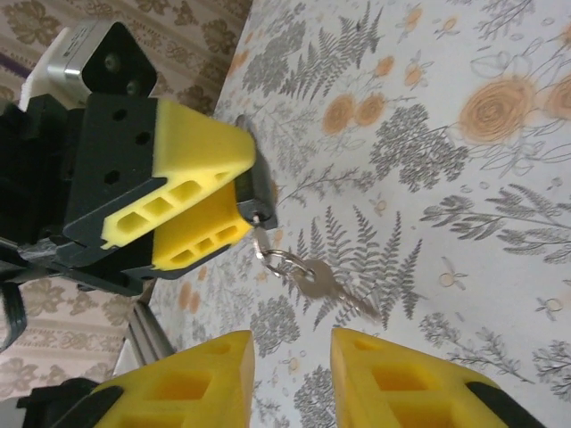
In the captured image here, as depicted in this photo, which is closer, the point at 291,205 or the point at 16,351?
the point at 291,205

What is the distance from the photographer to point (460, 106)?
0.22 meters

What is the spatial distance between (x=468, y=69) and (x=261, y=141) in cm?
26.1

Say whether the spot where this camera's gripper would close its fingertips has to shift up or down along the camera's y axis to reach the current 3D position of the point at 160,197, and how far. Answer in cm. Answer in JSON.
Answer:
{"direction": "up", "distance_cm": 4.2}

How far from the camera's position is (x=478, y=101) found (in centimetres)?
21.6

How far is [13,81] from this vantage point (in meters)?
0.53

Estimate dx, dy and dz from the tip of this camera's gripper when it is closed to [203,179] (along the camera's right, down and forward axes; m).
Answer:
(-0.032, -0.048, 0.035)

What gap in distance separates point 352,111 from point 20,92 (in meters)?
0.54

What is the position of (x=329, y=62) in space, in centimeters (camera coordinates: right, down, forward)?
(4.4, -15.9, 36.5)

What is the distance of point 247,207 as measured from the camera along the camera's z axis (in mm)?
140

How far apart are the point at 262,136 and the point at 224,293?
0.20m

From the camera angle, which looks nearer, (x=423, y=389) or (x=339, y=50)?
(x=423, y=389)

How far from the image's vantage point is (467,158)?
0.21 m

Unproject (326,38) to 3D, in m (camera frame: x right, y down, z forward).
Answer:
(0.043, -0.194, 0.384)

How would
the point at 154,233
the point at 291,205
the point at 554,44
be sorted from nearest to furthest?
the point at 154,233
the point at 554,44
the point at 291,205

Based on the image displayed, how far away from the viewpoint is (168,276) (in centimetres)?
17.3

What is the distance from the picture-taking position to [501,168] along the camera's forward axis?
192 millimetres

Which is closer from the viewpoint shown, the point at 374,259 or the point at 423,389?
the point at 423,389

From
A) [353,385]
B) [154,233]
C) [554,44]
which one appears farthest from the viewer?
[554,44]

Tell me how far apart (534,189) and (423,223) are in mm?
64

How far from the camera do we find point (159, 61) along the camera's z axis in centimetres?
64.1

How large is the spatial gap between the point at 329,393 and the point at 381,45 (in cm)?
28.7

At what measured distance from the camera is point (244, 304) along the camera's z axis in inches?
14.33

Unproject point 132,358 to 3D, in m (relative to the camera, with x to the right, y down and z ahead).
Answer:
(-0.270, 0.251, 0.600)

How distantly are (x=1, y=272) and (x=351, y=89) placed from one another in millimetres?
288

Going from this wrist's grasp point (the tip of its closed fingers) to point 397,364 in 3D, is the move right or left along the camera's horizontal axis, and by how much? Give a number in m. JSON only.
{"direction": "right", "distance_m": 0.021}

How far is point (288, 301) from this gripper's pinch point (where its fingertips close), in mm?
218
